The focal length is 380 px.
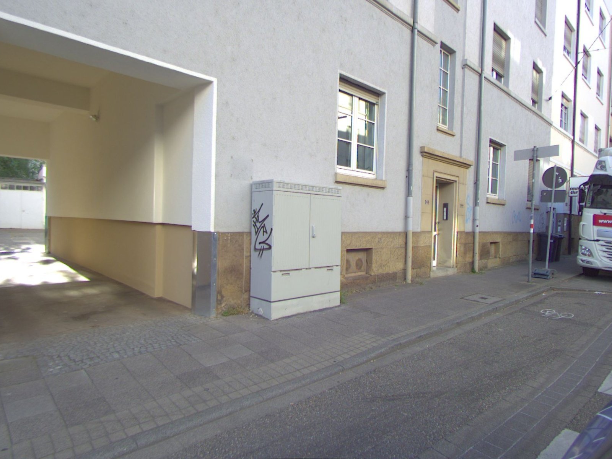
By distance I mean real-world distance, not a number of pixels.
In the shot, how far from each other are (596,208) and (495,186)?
281 cm

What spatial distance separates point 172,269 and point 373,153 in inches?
177

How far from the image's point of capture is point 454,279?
895cm

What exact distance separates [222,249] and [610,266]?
1090 cm

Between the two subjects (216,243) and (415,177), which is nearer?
(216,243)

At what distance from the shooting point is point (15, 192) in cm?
2387

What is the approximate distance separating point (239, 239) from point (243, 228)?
18 cm

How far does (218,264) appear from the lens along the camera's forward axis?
508cm

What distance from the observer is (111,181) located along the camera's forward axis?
779 cm

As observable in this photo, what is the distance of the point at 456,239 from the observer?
33.0 ft

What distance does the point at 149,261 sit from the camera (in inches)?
257

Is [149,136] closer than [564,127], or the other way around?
[149,136]

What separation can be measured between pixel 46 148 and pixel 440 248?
1266 cm

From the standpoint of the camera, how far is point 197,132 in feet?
17.2

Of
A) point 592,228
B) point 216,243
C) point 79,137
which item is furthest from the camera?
point 592,228

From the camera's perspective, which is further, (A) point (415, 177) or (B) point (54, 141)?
(B) point (54, 141)

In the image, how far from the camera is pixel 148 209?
6.33 m

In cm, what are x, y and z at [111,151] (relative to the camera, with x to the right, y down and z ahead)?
(-399, -153, 776)

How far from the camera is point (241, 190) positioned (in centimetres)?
542

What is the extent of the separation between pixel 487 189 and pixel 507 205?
1.74 meters

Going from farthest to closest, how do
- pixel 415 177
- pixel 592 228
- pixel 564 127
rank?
1. pixel 564 127
2. pixel 592 228
3. pixel 415 177

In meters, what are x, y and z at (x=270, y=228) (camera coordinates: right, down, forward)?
(-0.48, -0.01, 5.16)

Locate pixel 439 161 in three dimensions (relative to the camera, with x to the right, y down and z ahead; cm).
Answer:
(327, -160, 927)
